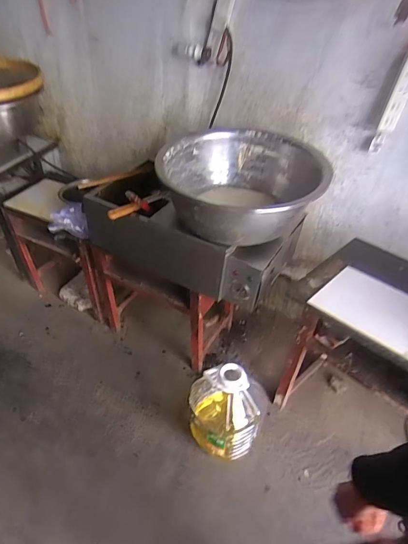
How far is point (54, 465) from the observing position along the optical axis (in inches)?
50.51

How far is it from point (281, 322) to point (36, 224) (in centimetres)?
123.7

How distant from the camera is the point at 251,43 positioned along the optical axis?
53.74 inches

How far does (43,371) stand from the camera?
63.72 inches

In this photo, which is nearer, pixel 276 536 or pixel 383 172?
pixel 276 536

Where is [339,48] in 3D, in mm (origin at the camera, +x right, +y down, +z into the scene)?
(400, -663, 1270)

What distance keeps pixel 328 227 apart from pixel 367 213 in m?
0.146

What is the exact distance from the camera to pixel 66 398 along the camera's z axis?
4.948ft

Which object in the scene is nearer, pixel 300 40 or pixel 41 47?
pixel 300 40

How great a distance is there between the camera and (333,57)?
1291mm

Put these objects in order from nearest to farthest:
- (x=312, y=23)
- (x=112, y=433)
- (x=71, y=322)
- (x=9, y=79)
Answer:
1. (x=312, y=23)
2. (x=112, y=433)
3. (x=9, y=79)
4. (x=71, y=322)

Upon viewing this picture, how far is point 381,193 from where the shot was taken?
4.612 ft

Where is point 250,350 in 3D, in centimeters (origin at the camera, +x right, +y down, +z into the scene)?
(21.2, 37.3, 173.2)

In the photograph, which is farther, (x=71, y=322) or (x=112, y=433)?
(x=71, y=322)

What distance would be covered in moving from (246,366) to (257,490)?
21.12 inches

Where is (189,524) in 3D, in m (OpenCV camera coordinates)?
(-0.046, 0.849, 1.169)

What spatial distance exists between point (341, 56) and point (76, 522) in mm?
1726

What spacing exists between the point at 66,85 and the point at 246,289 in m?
1.208

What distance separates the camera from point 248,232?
3.651 feet

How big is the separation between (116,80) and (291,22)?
0.658 meters

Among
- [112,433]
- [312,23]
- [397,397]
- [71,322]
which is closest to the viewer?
[397,397]

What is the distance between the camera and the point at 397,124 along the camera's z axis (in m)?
1.277

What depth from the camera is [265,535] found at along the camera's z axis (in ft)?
3.839
